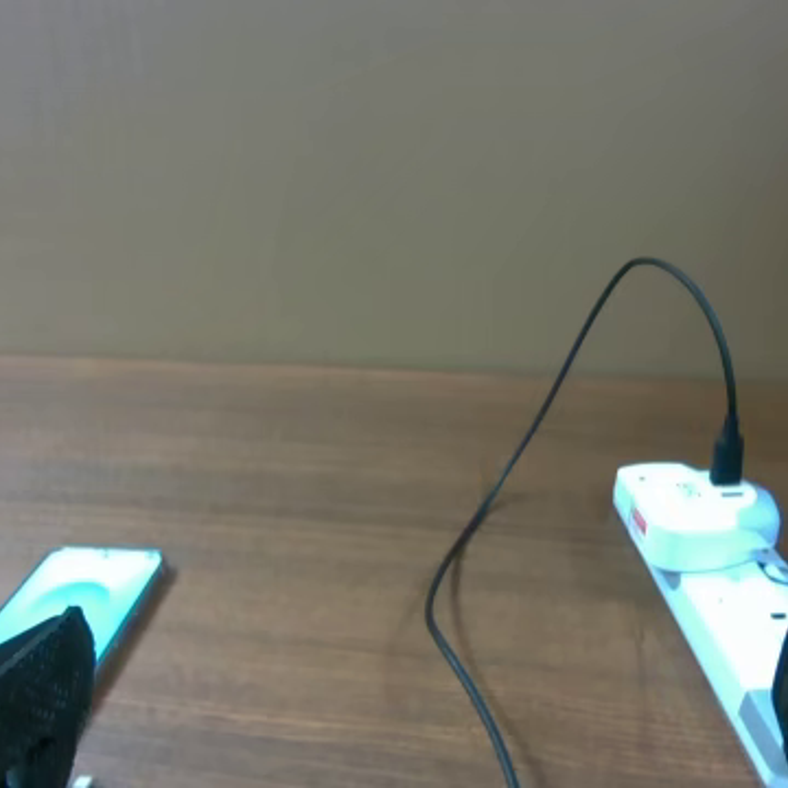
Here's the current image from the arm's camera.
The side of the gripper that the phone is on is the left.
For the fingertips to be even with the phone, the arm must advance 9 inches.
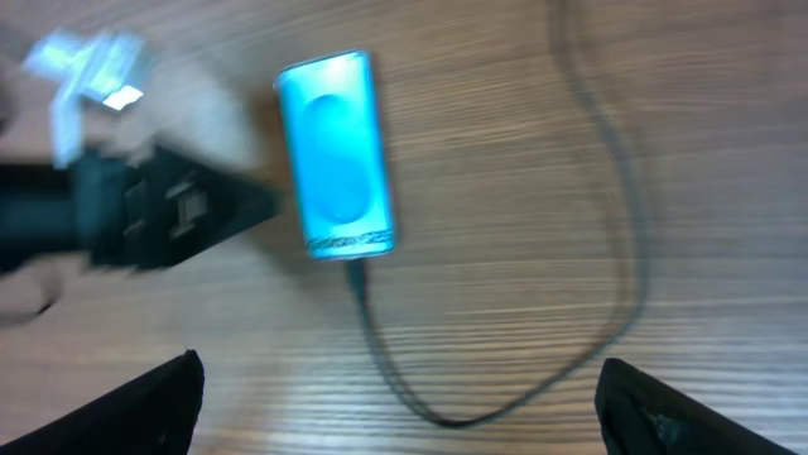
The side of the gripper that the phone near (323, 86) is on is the left.
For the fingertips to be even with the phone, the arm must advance 9 inches.
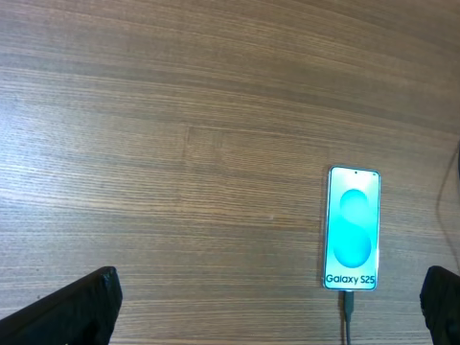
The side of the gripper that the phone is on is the right.
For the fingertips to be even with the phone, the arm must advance 10 inches.
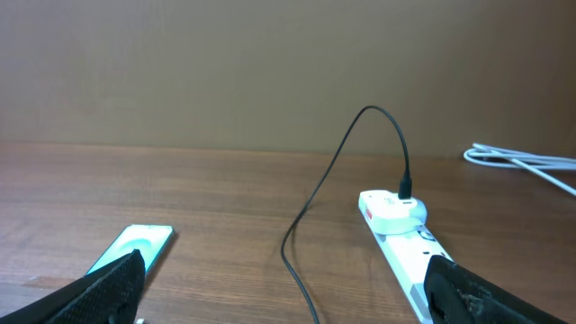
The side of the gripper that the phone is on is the left.
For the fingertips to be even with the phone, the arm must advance 9 inches.
